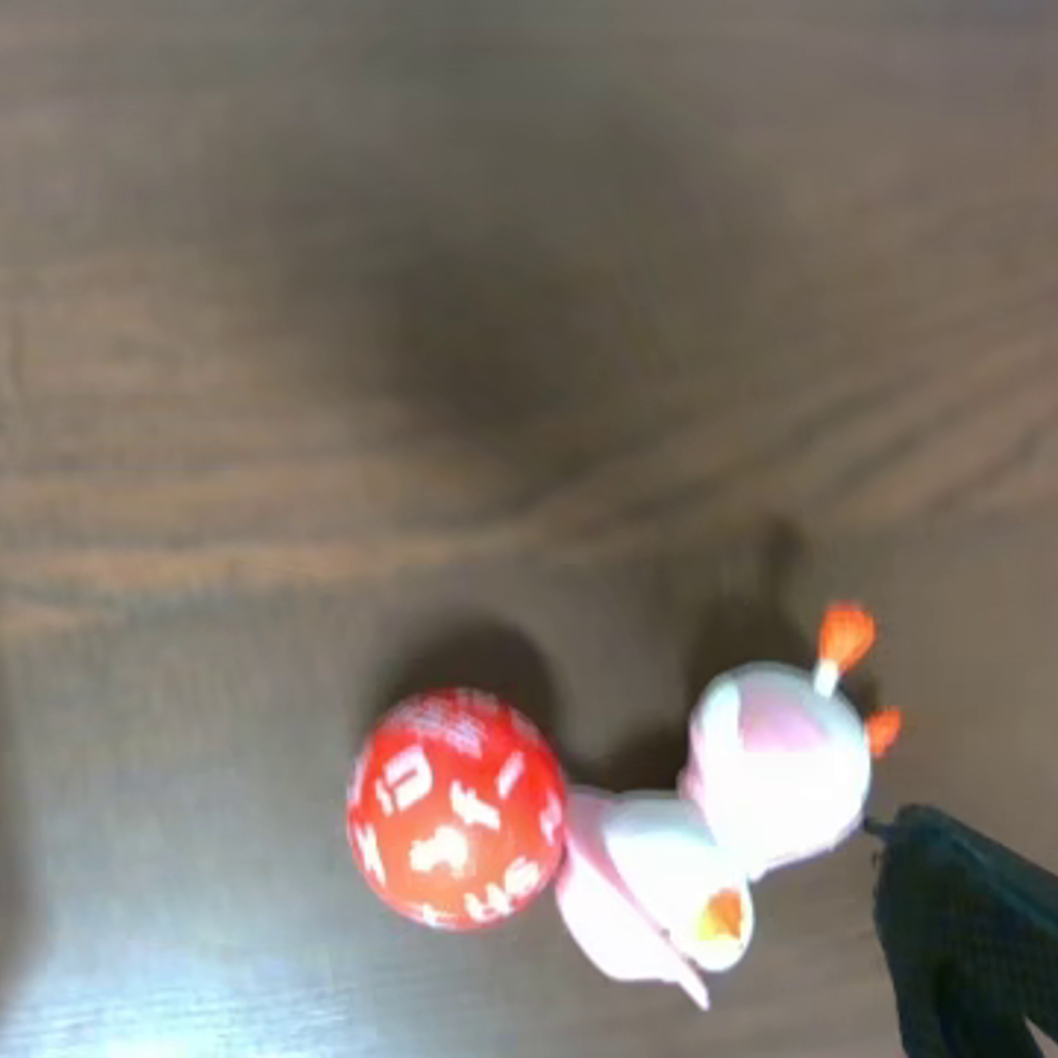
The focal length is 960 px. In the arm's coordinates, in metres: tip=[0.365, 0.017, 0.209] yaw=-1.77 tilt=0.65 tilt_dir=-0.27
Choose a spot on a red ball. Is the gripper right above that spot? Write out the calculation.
Red ball: at (459, 789)
Going straight down, the gripper lands at: (382, 791)
Gap right in the image ~ 0.020 m
Gap up in the image ~ 0.001 m
Image right, in the arm's axes = (cos(yaw), sin(yaw)) = (cos(-1.77), sin(-1.77)) = (-0.198, -0.980)
Image up, in the arm's axes = (-sin(yaw), cos(yaw)) = (0.980, -0.198)
Move = gap right * image right + gap up * image up = 0.020 * (-0.198, -0.980) + 0.001 * (0.980, -0.198) = (-0.003, -0.020) m
Target = tip + move = (0.365, 0.017) + (-0.003, -0.020) = (0.362, -0.003) m
Distance to move = sqrt((-0.003)**2 + (-0.020)**2) = 0.02022 m
Lined up (within 0.02 m)? 0.02022 >= 0.02, so no
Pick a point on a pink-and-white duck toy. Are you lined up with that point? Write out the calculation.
Pink-and-white duck toy: at (668, 850)
Going straight down, the gripper lands at: (382, 791)
Gap right in the image ~ 0.081 m
Gap up in the image ~ -0.016 m
Image right, in the arm's axes = (cos(yaw), sin(yaw)) = (cos(-1.77), sin(-1.77)) = (-0.198, -0.980)
Image up, in the arm's axes = (-sin(yaw), cos(yaw)) = (0.980, -0.198)
Move = gap right * image right + gap up * image up = 0.081 * (-0.198, -0.980) + (-0.016) * (0.980, -0.198) = (-0.032, -0.076) m
Target = tip + move = (0.365, 0.017) + (-0.032, -0.076) = (0.333, -0.059) m
Distance to move = sqrt((-0.032)**2 + (-0.076)**2) = 0.082 m
Lined up (within 0.02 m)? 0.082 >= 0.02, so no
